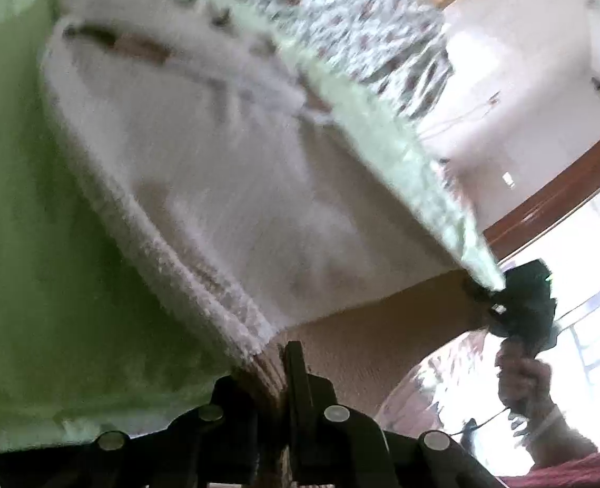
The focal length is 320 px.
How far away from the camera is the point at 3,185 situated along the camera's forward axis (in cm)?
11.4

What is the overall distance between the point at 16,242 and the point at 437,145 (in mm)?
1917

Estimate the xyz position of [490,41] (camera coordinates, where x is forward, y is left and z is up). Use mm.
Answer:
(1113, -904, 952)

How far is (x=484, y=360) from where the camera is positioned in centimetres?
148.9

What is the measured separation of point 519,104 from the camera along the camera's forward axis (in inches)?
59.38

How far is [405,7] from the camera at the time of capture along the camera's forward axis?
2.453ft

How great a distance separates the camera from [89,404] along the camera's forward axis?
12.1 cm

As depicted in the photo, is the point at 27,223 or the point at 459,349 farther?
the point at 459,349

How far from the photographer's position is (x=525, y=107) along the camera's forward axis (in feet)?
5.043

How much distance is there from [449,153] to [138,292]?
2.000 metres

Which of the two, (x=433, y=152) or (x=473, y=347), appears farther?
(x=433, y=152)

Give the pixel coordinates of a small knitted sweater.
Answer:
[227, 165]

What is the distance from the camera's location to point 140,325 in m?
0.145

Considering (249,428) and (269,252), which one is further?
(269,252)

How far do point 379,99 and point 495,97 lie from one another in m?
1.052

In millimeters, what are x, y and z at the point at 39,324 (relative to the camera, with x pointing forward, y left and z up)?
(107, 114, -34)

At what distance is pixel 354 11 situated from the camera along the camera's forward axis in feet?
2.267

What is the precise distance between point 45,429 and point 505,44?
186.8cm
